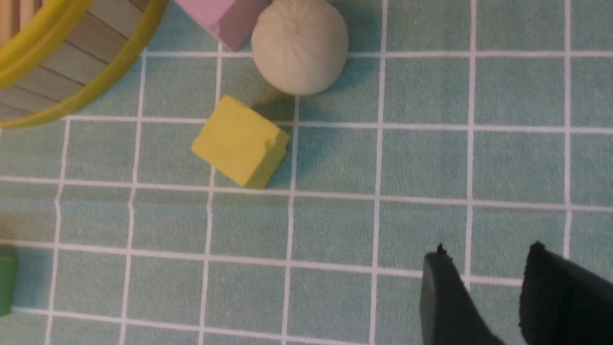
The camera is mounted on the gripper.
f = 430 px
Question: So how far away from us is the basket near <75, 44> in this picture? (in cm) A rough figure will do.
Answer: ~23 centimeters

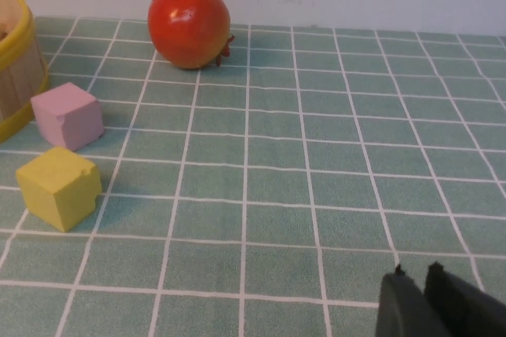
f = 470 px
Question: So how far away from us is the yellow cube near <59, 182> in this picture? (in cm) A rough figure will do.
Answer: ~29 centimeters

